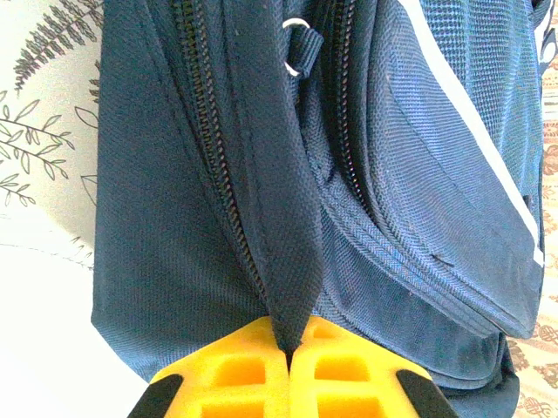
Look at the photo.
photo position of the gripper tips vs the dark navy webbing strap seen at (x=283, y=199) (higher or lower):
lower
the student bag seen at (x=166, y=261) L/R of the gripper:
left
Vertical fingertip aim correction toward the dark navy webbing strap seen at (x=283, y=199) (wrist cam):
up
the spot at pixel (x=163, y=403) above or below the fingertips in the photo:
below
